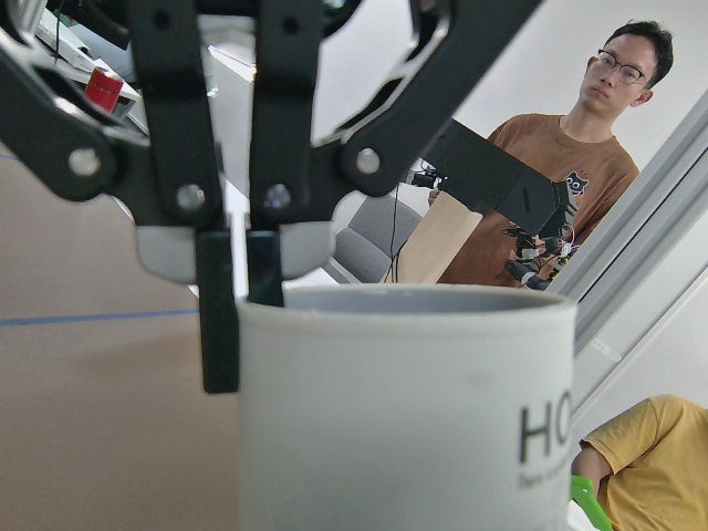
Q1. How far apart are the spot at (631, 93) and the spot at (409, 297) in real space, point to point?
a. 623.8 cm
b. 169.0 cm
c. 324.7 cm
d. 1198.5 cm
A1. b

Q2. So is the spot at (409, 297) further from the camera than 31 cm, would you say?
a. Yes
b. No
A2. b

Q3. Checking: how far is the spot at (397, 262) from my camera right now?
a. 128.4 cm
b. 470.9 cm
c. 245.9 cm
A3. a

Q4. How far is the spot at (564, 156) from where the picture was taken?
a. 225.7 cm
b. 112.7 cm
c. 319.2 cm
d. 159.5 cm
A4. d

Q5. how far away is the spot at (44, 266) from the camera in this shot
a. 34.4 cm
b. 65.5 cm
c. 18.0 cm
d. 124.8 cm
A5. b

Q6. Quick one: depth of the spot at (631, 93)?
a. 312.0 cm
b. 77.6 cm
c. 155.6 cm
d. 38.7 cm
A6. c

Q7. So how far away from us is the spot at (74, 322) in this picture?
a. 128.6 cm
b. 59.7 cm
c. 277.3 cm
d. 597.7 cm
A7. b

